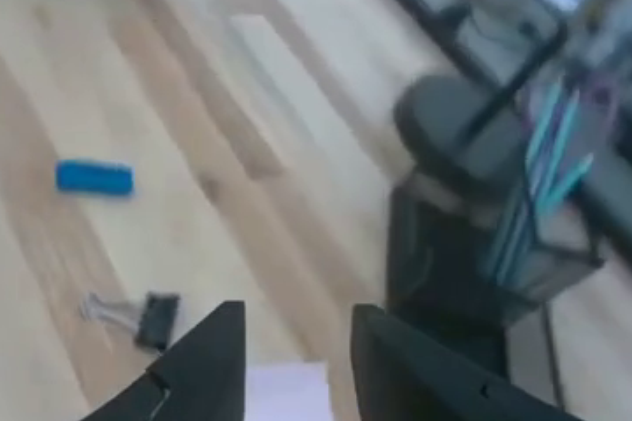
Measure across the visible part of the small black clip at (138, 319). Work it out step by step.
True size ~ 5.3 cm
Opposite edges: (84, 315), (175, 323)
Size in pixels = sqrt((175 - 84)**2 + (323 - 315)**2) = 91 px
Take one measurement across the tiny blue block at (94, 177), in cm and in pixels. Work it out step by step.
True size ~ 5.1 cm
Opposite edges: (54, 175), (133, 180)
Size in pixels = sqrt((133 - 54)**2 + (180 - 175)**2) = 79 px
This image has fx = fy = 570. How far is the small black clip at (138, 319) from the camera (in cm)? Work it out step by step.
Distance from the camera = focal length * true size / size in pixels = 570 * 5.3 / 91 = 33.2 cm
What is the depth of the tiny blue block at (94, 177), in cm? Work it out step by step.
Distance from the camera = focal length * true size / size in pixels = 570 * 5.1 / 79 = 36.8 cm
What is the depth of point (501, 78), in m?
0.64
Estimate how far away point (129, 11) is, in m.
0.50
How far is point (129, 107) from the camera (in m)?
0.43
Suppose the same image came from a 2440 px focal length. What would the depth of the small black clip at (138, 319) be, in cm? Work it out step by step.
Distance from the camera = focal length * true size / size in pixels = 2440 * 5.3 / 91 = 142.1 cm
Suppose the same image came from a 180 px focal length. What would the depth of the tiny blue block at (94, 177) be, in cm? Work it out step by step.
Distance from the camera = focal length * true size / size in pixels = 180 * 5.1 / 79 = 11.6 cm
